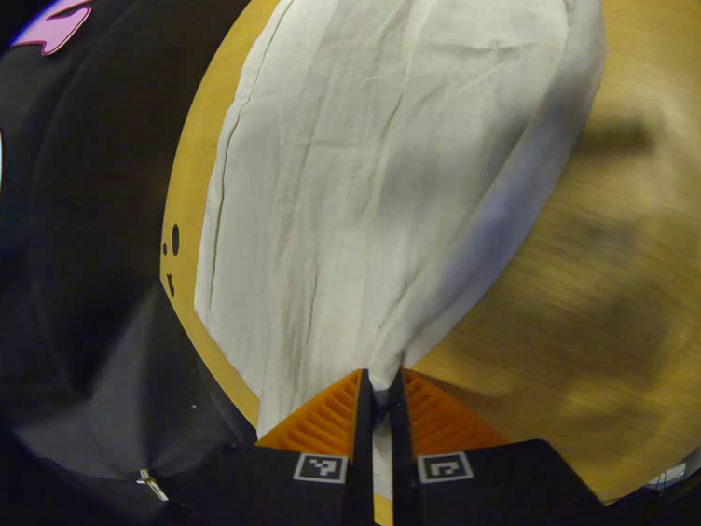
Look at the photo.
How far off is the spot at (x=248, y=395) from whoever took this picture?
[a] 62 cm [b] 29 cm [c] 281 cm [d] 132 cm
b
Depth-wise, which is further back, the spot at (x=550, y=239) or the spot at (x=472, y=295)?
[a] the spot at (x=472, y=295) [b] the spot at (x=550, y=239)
a
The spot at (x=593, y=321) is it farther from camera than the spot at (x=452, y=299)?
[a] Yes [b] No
b
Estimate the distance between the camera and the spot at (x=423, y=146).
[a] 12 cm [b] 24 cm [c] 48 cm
a
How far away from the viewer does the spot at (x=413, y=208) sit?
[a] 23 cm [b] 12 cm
b
